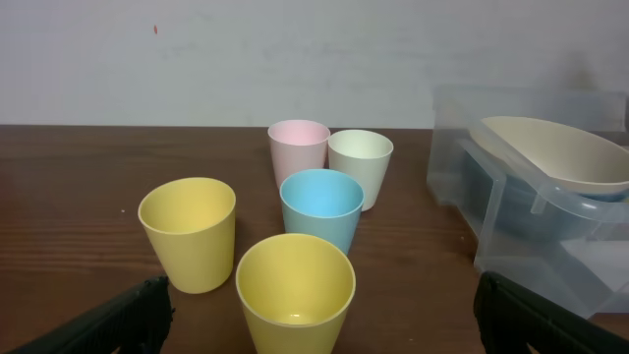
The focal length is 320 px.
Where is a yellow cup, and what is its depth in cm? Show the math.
Pixel: (187, 214)
Endpoints: (187, 178), (187, 292)
Size in the image = 292 - 178 = 114 px
Real size ≈ 10.0 cm
Depth = focal length · real size / size in the image = 320 · 10.0 / 114 = 28.1 cm
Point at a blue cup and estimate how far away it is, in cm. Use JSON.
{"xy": [321, 195], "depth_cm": 32.2}
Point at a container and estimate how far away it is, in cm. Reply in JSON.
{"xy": [551, 232], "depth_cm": 23.6}
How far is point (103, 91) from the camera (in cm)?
54.6
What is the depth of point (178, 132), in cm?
57.0
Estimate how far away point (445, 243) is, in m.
0.36
